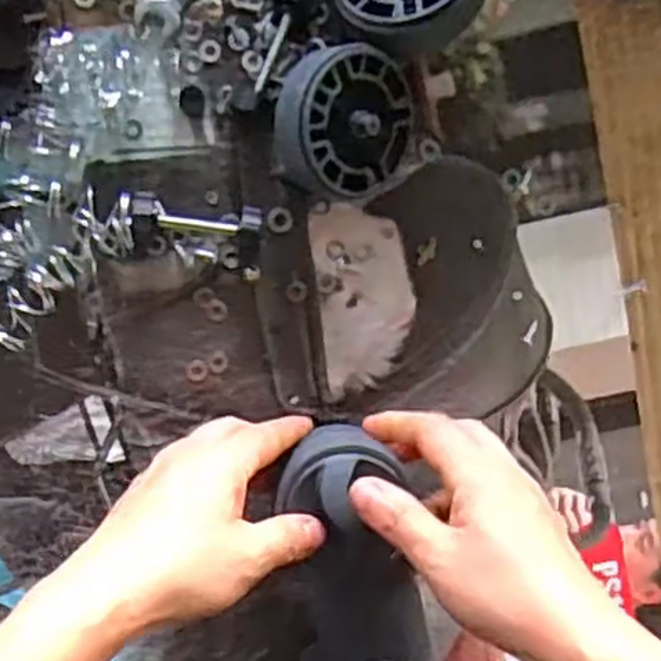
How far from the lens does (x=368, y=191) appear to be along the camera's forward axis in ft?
1.434

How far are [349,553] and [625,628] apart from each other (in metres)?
0.127

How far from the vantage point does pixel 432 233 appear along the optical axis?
1.521ft

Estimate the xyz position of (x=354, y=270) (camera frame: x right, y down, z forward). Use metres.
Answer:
(0.011, -0.029, 0.459)

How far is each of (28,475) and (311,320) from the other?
0.166 m

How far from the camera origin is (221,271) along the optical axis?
17.66 inches

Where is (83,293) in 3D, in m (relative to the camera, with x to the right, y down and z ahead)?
(-0.123, -0.018, 0.440)

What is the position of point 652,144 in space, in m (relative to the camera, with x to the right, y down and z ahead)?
(0.155, -0.088, 0.476)

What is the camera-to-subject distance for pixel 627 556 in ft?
1.584

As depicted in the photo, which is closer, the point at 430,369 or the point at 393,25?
the point at 393,25

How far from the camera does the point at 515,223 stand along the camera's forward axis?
0.468m

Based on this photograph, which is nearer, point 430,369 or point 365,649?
point 365,649

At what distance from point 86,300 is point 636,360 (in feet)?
0.920

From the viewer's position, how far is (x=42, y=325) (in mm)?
438

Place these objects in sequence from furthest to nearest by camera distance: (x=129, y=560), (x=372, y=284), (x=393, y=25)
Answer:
(x=372, y=284) > (x=393, y=25) > (x=129, y=560)

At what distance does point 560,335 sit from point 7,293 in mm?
277

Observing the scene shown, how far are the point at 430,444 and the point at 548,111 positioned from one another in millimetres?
179

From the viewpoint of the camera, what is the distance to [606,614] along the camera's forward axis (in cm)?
34.5

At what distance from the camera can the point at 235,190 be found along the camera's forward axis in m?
0.450

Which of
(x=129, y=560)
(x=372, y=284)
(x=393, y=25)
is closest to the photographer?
(x=129, y=560)

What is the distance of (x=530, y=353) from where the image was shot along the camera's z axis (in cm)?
47.0

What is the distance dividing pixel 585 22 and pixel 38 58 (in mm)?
263

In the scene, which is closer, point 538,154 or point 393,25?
point 393,25
